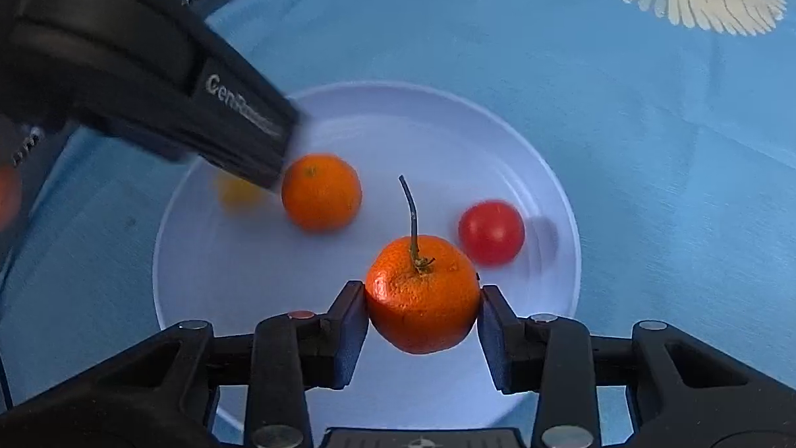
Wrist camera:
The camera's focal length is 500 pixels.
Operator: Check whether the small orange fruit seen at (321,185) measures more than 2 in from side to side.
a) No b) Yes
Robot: a) No
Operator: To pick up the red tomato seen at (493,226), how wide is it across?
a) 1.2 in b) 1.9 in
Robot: a) 1.2 in
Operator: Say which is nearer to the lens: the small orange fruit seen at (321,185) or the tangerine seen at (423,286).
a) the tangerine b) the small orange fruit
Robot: a) the tangerine
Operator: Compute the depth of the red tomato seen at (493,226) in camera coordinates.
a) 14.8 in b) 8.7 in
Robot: b) 8.7 in
